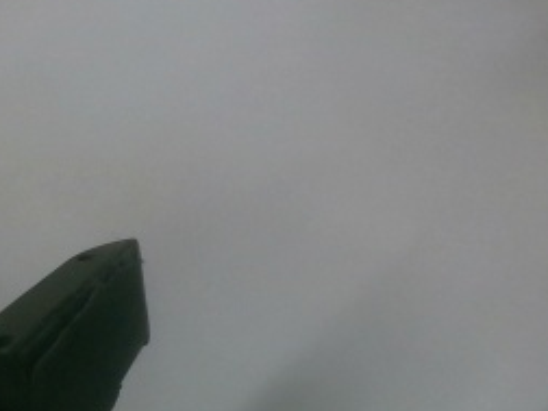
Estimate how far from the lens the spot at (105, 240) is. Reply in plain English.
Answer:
Along the camera's viewing axis, the spot at (105, 240) is 19.1 cm out.
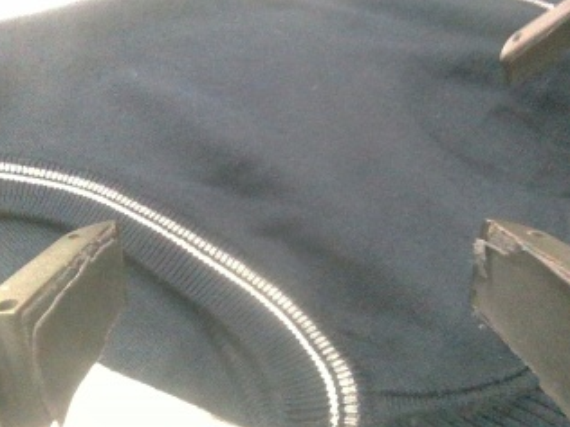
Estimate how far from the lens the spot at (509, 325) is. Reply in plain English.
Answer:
Along the camera's viewing axis, the spot at (509, 325) is 8.8 cm out.
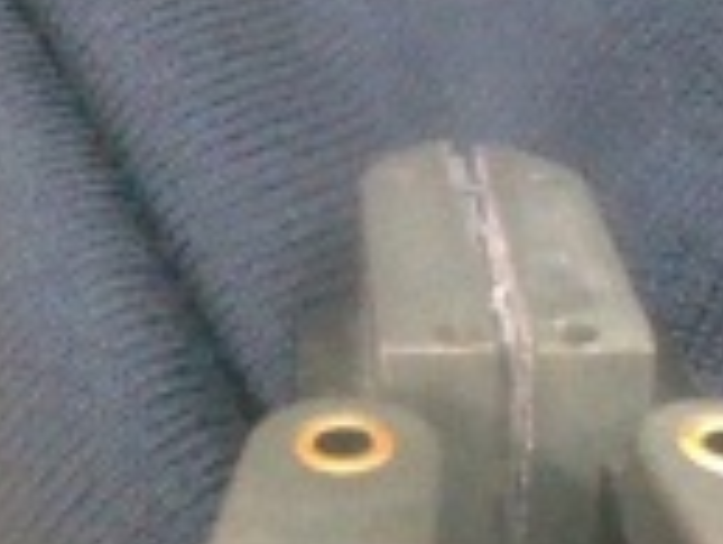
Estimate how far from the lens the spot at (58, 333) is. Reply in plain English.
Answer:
Along the camera's viewing axis, the spot at (58, 333) is 11.1 cm out.
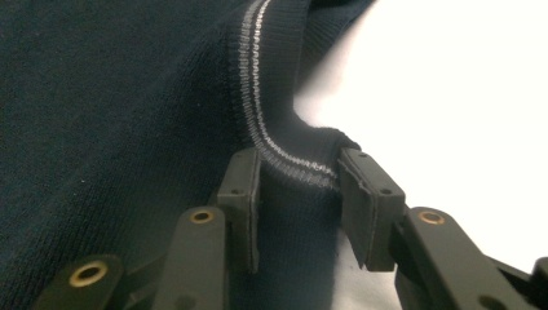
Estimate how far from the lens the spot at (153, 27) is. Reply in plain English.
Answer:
Along the camera's viewing axis, the spot at (153, 27) is 17.6 cm out.
